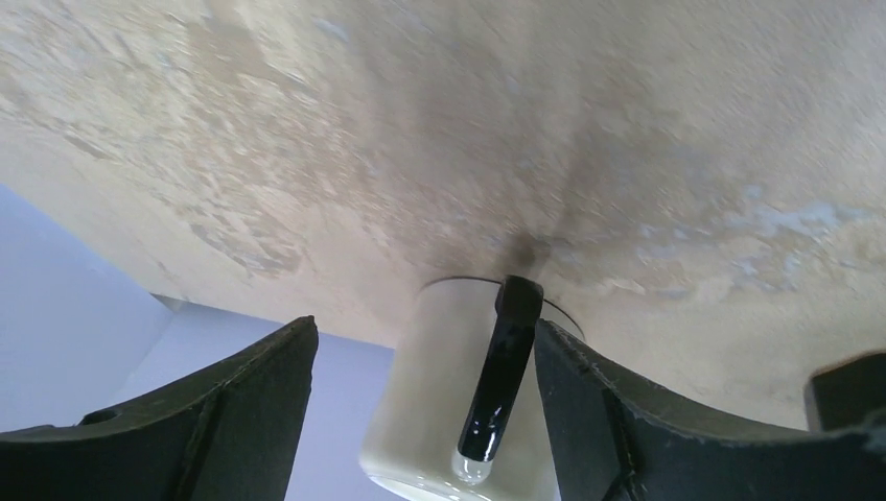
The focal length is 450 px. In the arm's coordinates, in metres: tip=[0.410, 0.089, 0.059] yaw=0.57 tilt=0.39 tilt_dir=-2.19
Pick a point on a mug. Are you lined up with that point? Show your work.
Mug: at (444, 416)
Going straight down, the gripper lands at: (471, 225)
Error right in the picture ≈ 0.013 m (measured in the arm's xy plane; from this camera angle, the point appears left of the landing spot)
Error up in the picture ≈ -0.043 m
Picture right, in the arm's axes = (cos(yaw), sin(yaw)) = (cos(0.57), sin(0.57)) = (0.842, 0.540)
Picture up, in the arm's axes = (-sin(yaw), cos(yaw)) = (-0.540, 0.842)
Move = error right × picture right + error up × picture up = 0.013 × (0.842, 0.540) + (-0.043) × (-0.540, 0.842) = (0.034, -0.029) m
Target = tip + move = (0.410, 0.089) + (0.034, -0.029) = (0.444, 0.060) m
Distance to move = √(0.034² + (-0.029)²) = 0.045 m
Lined up (within 0.02 m)? 0.045 ≥ 0.02, so no
